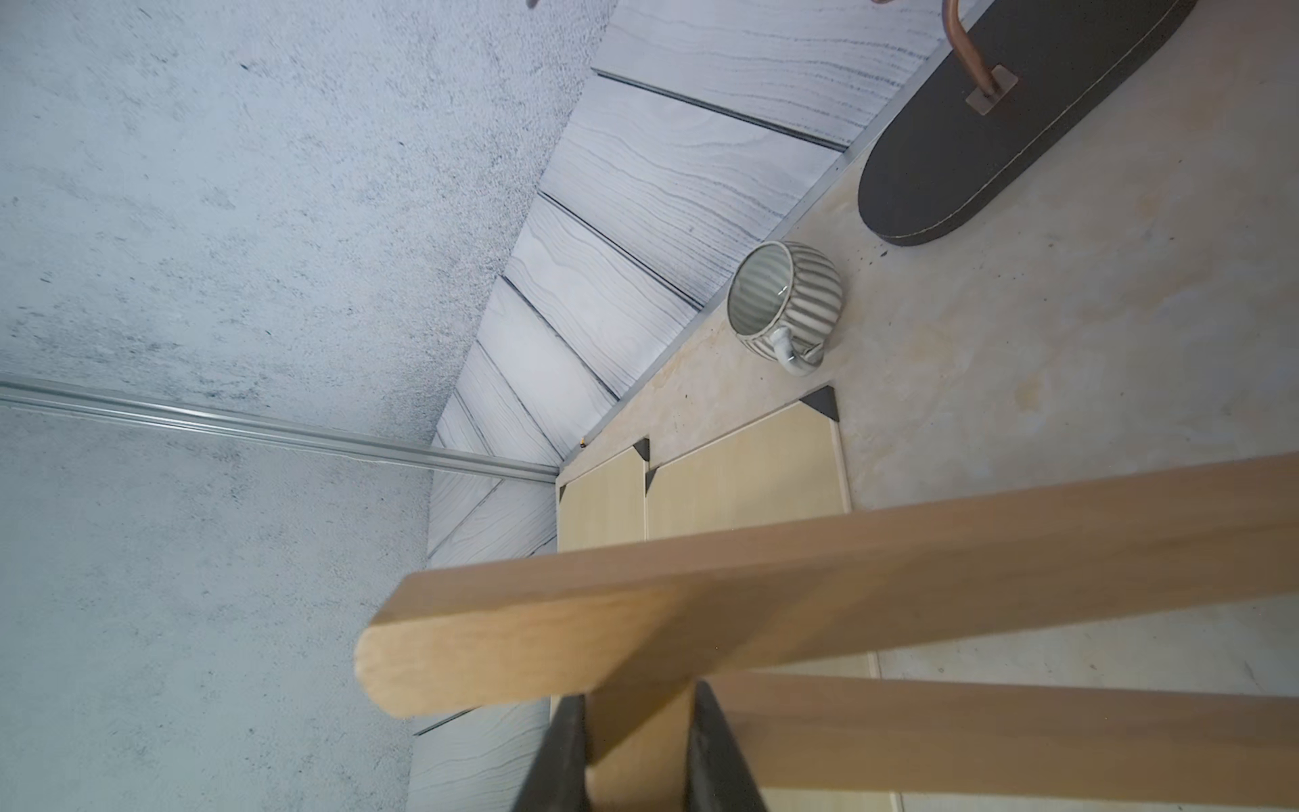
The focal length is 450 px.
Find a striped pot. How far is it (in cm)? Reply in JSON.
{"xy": [787, 291], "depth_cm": 38.2}
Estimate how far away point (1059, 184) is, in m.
0.297
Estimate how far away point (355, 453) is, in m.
0.784
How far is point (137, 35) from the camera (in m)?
0.360
